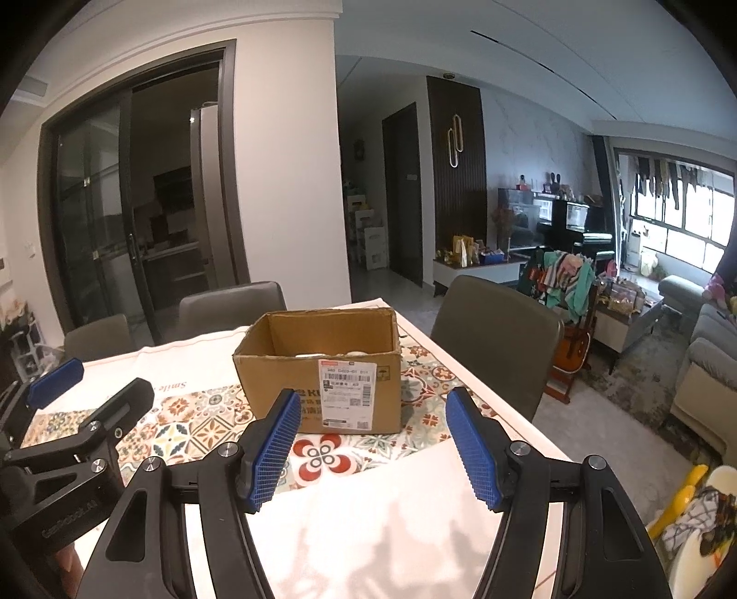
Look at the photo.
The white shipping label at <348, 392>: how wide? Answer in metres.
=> 0.074 m.
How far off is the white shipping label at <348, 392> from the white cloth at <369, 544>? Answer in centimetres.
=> 20.1 cm.
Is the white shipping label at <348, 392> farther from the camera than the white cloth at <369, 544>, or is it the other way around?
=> The white shipping label.
